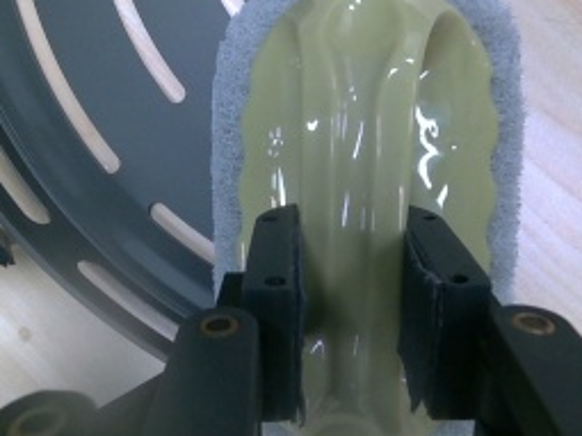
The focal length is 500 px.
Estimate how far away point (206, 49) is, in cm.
19.9
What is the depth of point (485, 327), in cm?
7.6
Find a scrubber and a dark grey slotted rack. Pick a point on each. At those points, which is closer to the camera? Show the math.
Scrubber: at (370, 108), depth: about 9.5 cm
Dark grey slotted rack: at (101, 231), depth: about 21.1 cm
Compare the depths: 9.5 < 21.1
Closer to the camera: scrubber
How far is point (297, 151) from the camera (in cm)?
11.4
